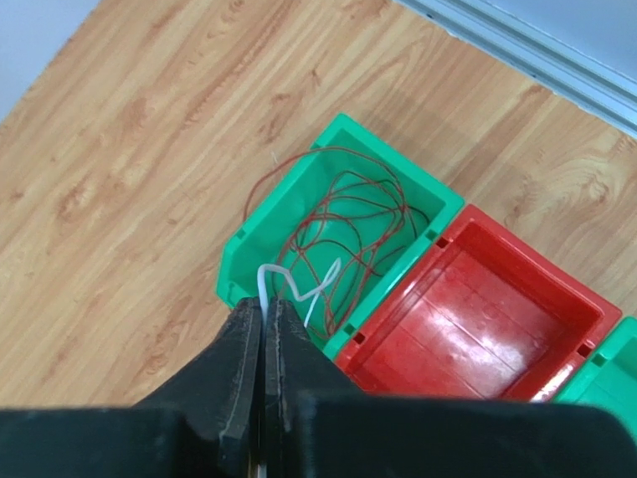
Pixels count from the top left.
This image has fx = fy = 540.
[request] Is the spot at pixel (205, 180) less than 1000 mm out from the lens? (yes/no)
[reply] Yes
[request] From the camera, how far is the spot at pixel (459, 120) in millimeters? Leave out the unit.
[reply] 492
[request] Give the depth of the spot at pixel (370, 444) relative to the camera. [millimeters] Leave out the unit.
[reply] 33
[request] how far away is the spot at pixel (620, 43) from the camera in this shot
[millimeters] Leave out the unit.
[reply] 488
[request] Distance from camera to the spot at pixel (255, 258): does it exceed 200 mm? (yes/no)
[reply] Yes
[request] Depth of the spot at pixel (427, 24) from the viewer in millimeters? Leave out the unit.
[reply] 519
